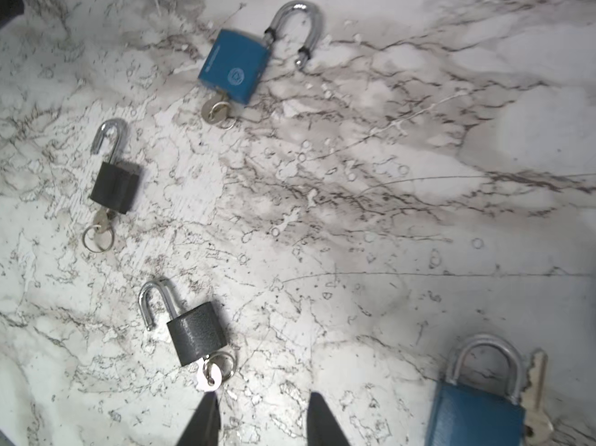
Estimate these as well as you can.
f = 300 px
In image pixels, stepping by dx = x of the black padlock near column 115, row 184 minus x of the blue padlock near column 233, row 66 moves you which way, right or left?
Left.
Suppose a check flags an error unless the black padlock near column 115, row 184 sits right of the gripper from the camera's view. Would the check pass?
No.
